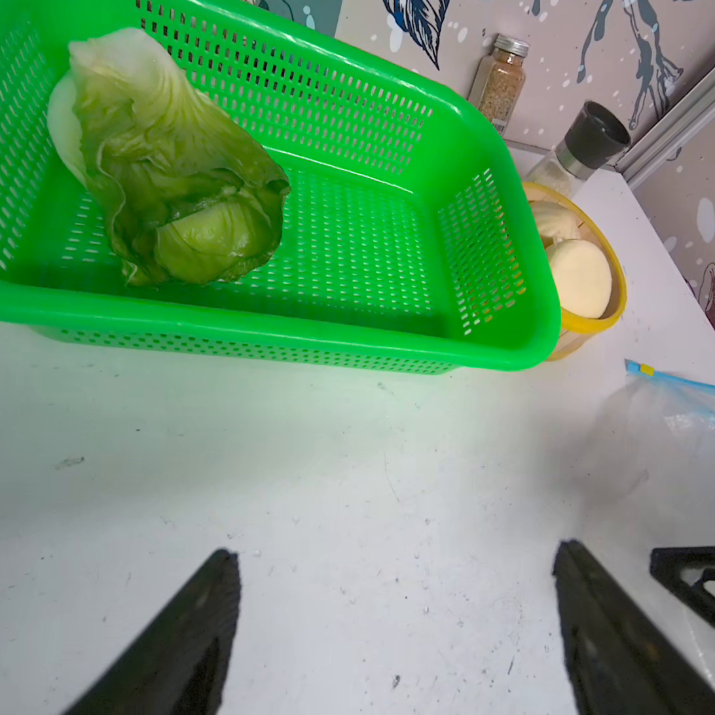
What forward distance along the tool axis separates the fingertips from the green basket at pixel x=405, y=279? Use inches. Around 12.4 in forward.
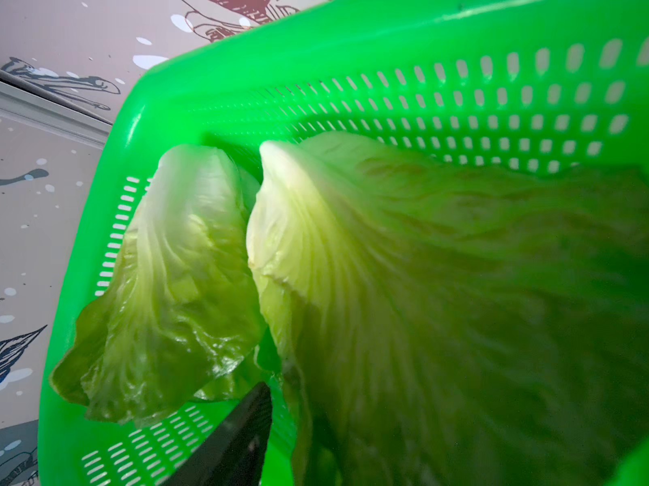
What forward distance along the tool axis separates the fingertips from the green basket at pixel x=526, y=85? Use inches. Around 1.1 in forward.
